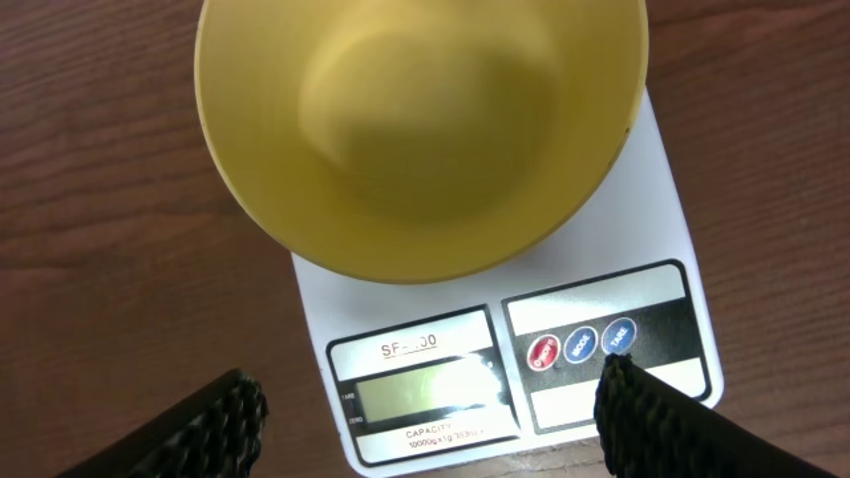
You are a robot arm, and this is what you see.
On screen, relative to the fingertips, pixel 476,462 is lower.
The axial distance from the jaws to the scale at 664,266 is 7 centimeters.
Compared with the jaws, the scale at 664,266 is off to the right.
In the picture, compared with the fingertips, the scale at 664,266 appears higher.
